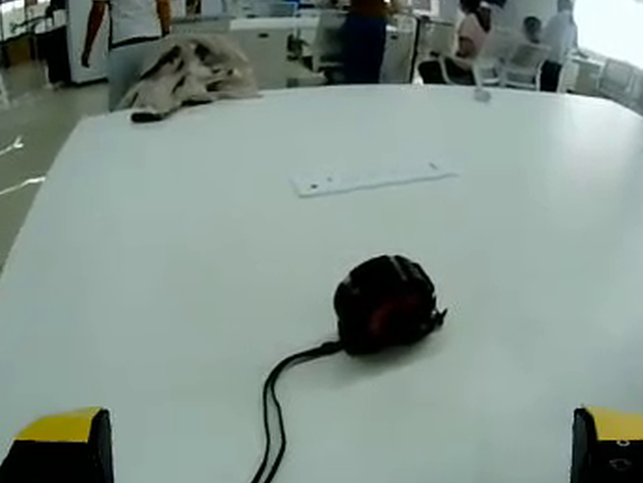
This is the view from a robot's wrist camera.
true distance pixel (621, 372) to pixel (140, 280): 54.0 centimetres
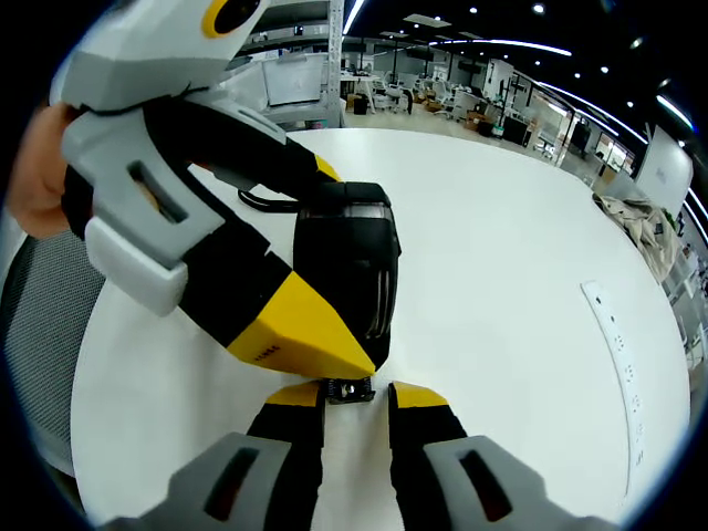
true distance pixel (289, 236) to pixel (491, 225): 21.9 centimetres
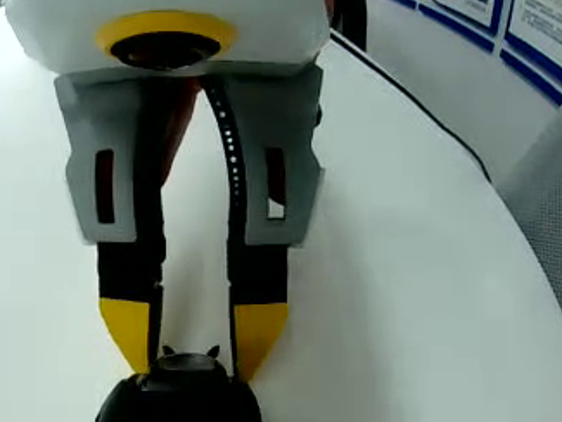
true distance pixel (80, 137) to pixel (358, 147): 25.6 centimetres
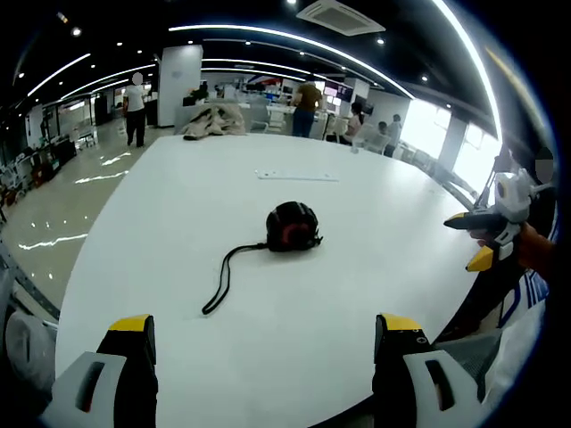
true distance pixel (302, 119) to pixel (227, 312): 308.7 centimetres
